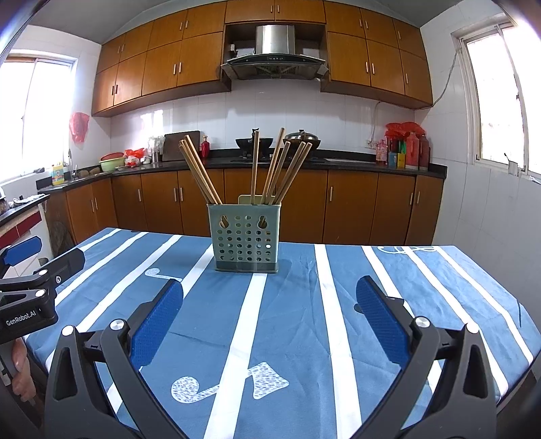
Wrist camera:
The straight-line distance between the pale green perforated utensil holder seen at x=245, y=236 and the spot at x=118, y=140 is 8.7 ft.
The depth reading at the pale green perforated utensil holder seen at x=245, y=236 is 1.3 ft.
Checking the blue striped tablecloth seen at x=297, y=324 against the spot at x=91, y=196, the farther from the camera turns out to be the spot at x=91, y=196.
